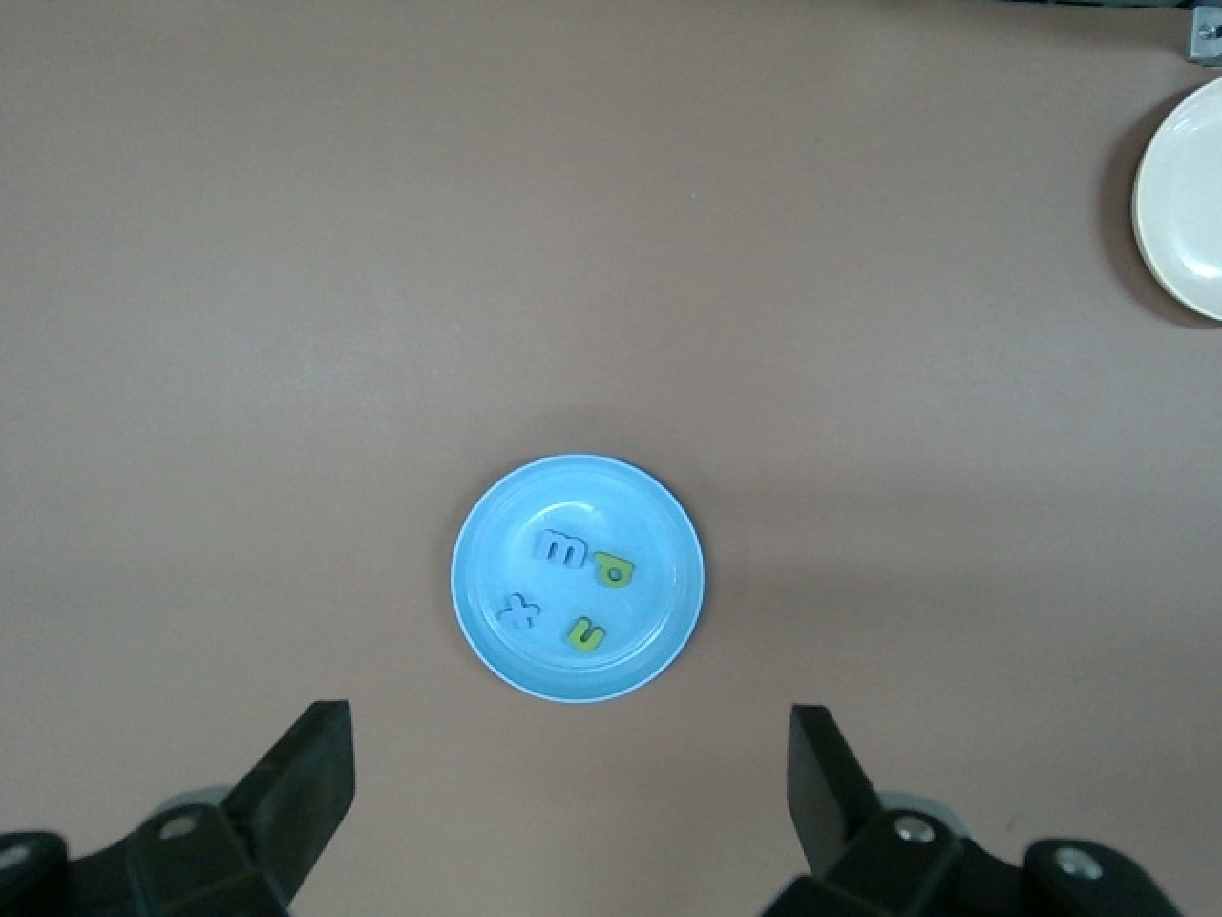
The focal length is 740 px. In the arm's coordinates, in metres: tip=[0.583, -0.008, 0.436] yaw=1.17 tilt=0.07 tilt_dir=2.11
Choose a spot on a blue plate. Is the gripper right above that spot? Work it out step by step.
Blue plate: at (579, 562)
Where the gripper would land: (582, 528)
Offset right in the image ≈ -0.003 m
Offset up in the image ≈ -0.028 m
Image right, in the arm's axes = (cos(yaw), sin(yaw)) = (cos(1.17), sin(1.17)) = (0.390, 0.921)
Image up, in the arm's axes = (-sin(yaw), cos(yaw)) = (-0.921, 0.390)
Move = offset right · image right + offset up · image up = -0.003 · (0.390, 0.921) + (-0.028) · (-0.921, 0.390) = (0.025, -0.014) m
Goal = tip + move = (0.583, -0.008) + (0.025, -0.014) = (0.608, -0.022) m
Length of the move = √(0.025² + (-0.014)²) = 0.029 m
Lined up (within 0.02 m)? 0.029 ≥ 0.02, so no
